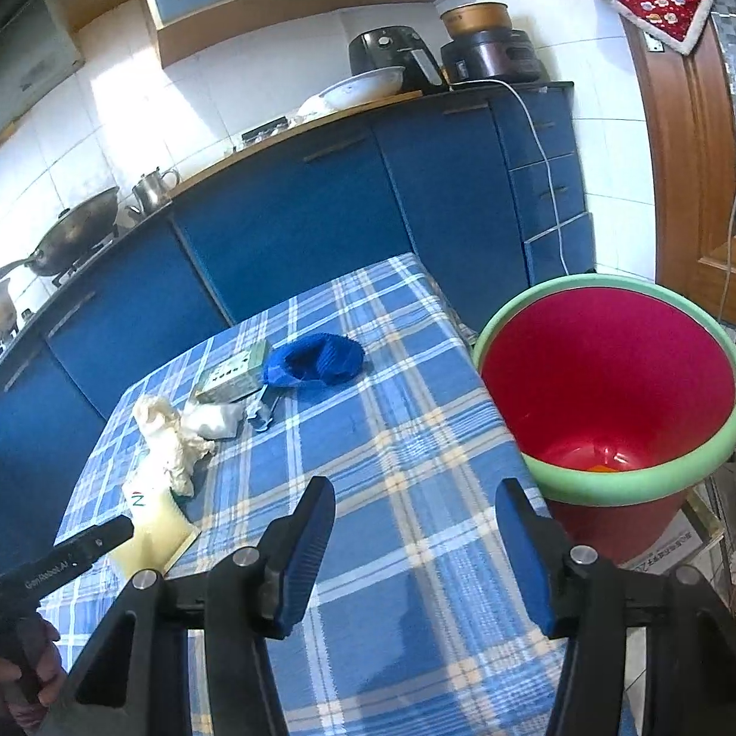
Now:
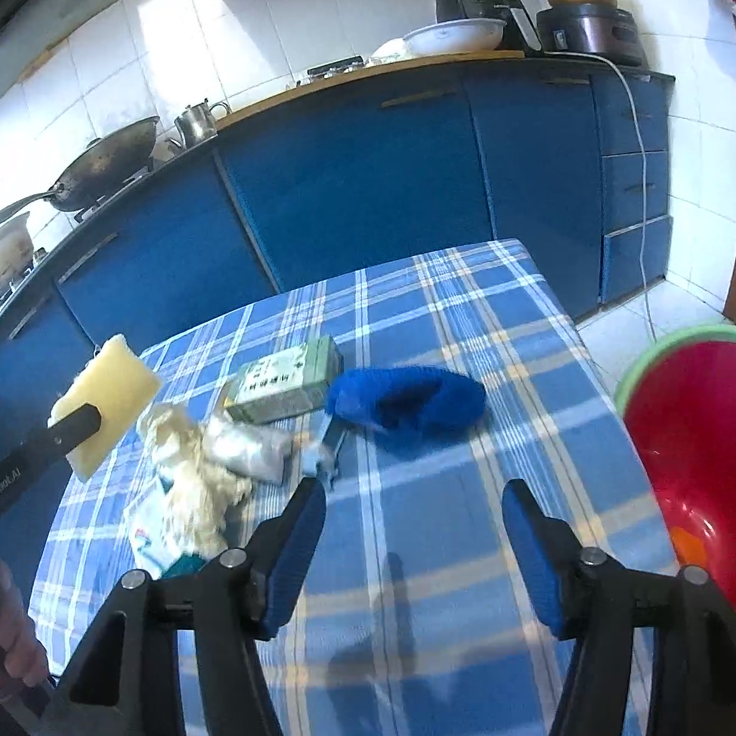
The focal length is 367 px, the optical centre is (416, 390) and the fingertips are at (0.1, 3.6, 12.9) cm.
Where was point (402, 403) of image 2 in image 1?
[304, 358]
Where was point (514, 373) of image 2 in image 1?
[390, 338]
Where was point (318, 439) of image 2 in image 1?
[257, 399]
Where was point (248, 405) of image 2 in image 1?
[211, 392]
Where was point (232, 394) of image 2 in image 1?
[200, 387]
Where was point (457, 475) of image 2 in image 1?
[347, 404]
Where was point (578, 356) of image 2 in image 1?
[437, 319]
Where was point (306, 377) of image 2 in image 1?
[250, 365]
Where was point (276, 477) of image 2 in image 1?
[232, 433]
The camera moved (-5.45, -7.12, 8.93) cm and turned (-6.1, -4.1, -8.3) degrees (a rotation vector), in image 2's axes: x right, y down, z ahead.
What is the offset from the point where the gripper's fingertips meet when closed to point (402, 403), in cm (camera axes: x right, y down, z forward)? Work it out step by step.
Match in image 1: (304, 358)
Lens distortion: small
Without the rotation = (304, 358) rotated by (6.1, 4.1, 8.3) degrees = (339, 305)
Parallax in y = 305 - 403 = -98 px
Pixels from centre = 305 - 390 = -85 px
Depth = (focal length * move down - pixels from centre * move ahead) / parallax = (367 * (-7.12) - (-85) * 8.93) / (-98) = (-2613.04 - (-759.05)) / (-98) = -1853.99 / (-98) = 18.9 cm
Right of the camera = (x - centre x) * depth / focal length = (402 - 416) * 18.9 / 367 = -0.7 cm
Down from the camera = (y - centre y) * depth / focal length = (403 - 390) * 18.9 / 367 = 0.7 cm
Offset = (right, down, depth) - fingertips = (-0.7, 0.7, 18.9) - (0.1, 3.6, 12.9) = (-0.8, -2.9, 6.0) cm
Between the fingers? no
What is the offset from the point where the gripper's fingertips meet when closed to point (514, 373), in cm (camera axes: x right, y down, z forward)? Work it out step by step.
Match in image 1: (390, 338)
Lens distortion: small
Without the rotation = (390, 338) rotated by (6.1, 4.1, 8.3) degrees = (427, 296)
Parallax in x = 427 - 514 = -87 px
Pixels from centre = 427 - 416 = 11 px
Depth = (focal length * move right - pixels from centre * move ahead) / parallax = (367 * (-5.45) - 11 * 8.93) / (-87) = (-2000.15 - 98.23) / (-87) = -2098.38 / (-87) = 24.1 cm
Right of the camera ~ 6.6 cm
Down from the camera ~ -1.2 cm
Offset = (right, down, depth) - fingertips = (6.6, -1.2, 24.1) - (0.1, 3.6, 12.9) = (6.5, -4.8, 11.2) cm
Between the fingers? no
